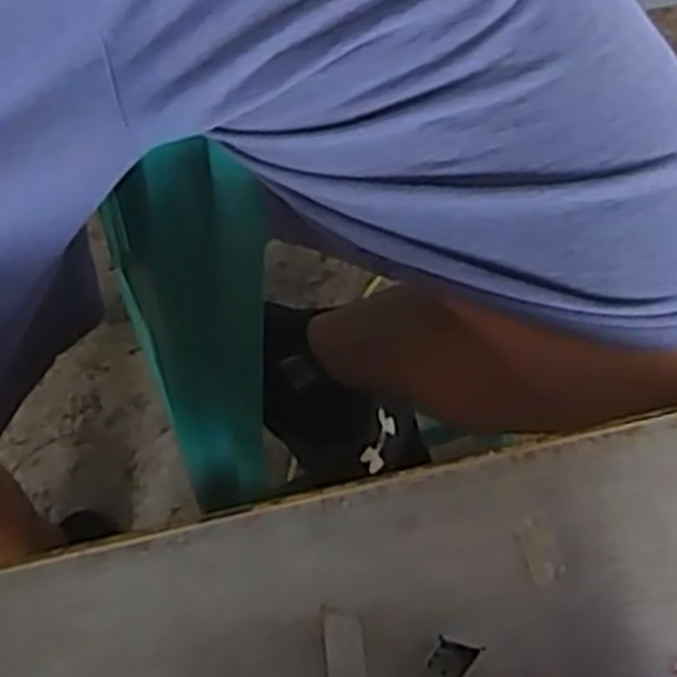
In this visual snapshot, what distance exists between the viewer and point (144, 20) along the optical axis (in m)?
0.413

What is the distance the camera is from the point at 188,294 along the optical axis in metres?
0.636

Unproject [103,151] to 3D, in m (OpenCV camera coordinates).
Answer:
(-0.107, -0.085, 0.433)

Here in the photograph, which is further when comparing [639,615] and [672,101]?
[672,101]

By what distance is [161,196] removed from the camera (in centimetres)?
55.1

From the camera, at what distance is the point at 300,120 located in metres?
0.417

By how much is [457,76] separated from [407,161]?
0.040 m

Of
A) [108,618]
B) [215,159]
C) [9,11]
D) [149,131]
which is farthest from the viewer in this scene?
[215,159]

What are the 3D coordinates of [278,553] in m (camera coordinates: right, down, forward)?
(-0.022, 0.078, 0.358)

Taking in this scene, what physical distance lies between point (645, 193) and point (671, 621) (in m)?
0.160

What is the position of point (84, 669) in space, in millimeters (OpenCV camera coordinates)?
(-88, 114, 337)

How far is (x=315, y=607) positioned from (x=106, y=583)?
75mm

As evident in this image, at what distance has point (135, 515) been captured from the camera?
112.5cm

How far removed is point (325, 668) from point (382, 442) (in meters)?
0.554

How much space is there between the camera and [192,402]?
0.790m

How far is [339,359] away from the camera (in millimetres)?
729

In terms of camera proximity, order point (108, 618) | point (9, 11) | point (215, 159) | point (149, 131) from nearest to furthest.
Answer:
1. point (108, 618)
2. point (9, 11)
3. point (149, 131)
4. point (215, 159)

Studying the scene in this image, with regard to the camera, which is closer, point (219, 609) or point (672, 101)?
point (219, 609)

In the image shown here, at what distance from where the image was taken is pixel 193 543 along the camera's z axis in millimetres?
357

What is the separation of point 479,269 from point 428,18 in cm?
10.6

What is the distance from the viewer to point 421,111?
405mm

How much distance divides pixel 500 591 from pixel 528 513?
0.099 ft

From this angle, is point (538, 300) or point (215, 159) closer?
point (538, 300)
